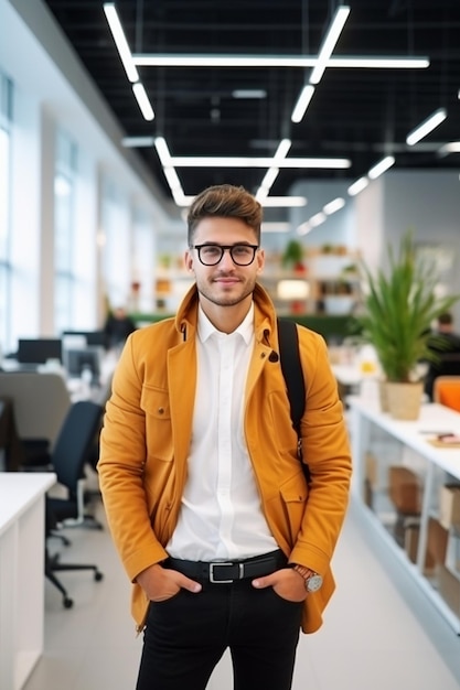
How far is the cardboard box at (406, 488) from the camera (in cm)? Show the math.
Edge pixels: (403, 466), (403, 515)
Actual size ≈ 29.1 cm
Size in the image = 515 - 466 = 49 px
Focal length ≈ 710 px
Distance from the camera = focal length · actual size / size in the image = 710 · 29.1 / 49 = 421.7 cm
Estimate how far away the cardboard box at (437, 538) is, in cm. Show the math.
Edge pixels: (437, 519), (434, 566)
Actual size ≈ 23.0 cm
Size in the image = √((437 - 434)² + (566 - 519)²) = 47 px
Distance from the camera = focal length · actual size / size in the image = 710 · 23.0 / 47 = 347.4 cm
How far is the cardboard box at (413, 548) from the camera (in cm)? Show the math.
Edge pixels: (409, 520), (429, 569)
Actual size ≈ 29.1 cm
Size in the image = √((429 - 409)² + (569 - 520)²) = 53 px
Distance from the camera = focal length · actual size / size in the image = 710 · 29.1 / 53 = 389.8 cm
